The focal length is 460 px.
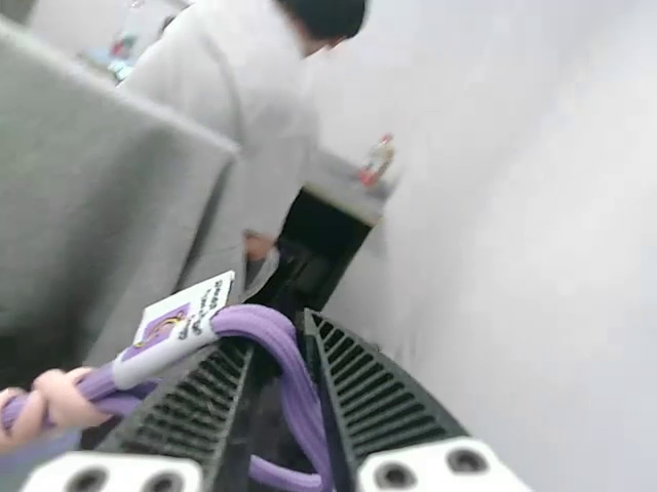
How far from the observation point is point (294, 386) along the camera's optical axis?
11.7cm

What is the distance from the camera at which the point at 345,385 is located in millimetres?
99

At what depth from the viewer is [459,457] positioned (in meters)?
0.078

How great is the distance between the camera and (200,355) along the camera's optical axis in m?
0.107

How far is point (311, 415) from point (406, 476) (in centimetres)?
4.9

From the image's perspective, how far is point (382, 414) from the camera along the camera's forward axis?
92 millimetres

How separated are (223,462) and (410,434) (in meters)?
0.034

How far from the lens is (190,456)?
82 mm

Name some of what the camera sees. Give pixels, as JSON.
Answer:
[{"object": "purple cord", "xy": [247, 320]}, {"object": "small tag", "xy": [185, 314]}]

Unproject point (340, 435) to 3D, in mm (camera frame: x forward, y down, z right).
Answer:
(87, 35, 1)

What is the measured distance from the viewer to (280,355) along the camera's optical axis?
114 mm

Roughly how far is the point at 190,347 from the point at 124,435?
0.036 m

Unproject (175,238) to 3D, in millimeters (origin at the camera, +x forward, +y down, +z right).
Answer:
(537, -9, -187)

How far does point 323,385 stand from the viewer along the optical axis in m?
0.104
